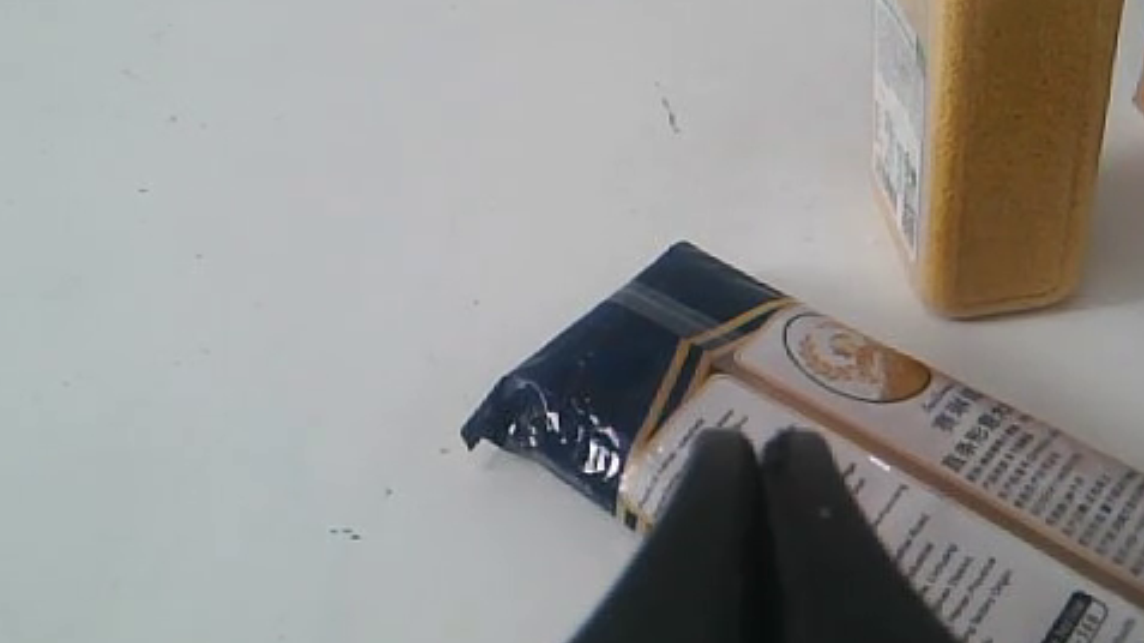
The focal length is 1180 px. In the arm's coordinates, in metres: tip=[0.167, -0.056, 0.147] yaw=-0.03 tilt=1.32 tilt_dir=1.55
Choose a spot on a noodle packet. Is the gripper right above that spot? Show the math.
Noodle packet: pixel (1061, 567)
Spot straight below the gripper: below the image
Offset right in the image ~ 0.067 m
Offset up in the image ~ 0.092 m
Image right, in the arm's axes = (cos(yaw), sin(yaw)) = (cos(-0.03), sin(-0.03)) = (1.000, -0.030)
Image up, in the arm's axes = (-sin(yaw), cos(yaw)) = (0.030, 1.000)
Move = offset right * image right + offset up * image up = 0.067 * (1.000, -0.030) + 0.092 * (0.030, 1.000) = (0.070, 0.090) m
Target = tip + move = (0.167, -0.056) + (0.070, 0.090) = (0.237, 0.034) m
Distance to move = sqrt(0.070**2 + 0.090**2) = 0.114 m
Lined up (within 0.02 m)? 0.114 >= 0.02, so no
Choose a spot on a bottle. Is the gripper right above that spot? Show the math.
Bottle: pixel (996, 41)
Spot straight below the gripper: below the image
Offset right in the image ~ 0.064 m
Offset up in the image ~ 0.198 m
Image right, in the arm's axes = (cos(yaw), sin(yaw)) = (cos(-0.03), sin(-0.03)) = (1.000, -0.030)
Image up, in the arm's axes = (-sin(yaw), cos(yaw)) = (0.030, 1.000)
Move = offset right * image right + offset up * image up = 0.064 * (1.000, -0.030) + 0.198 * (0.030, 1.000) = (0.070, 0.196) m
Target = tip + move = (0.167, -0.056) + (0.070, 0.196) = (0.237, 0.140) m
Distance to move = sqrt(0.070**2 + 0.196**2) = 0.208 m
Lined up (within 0.02 m)? 0.208 >= 0.02, so no
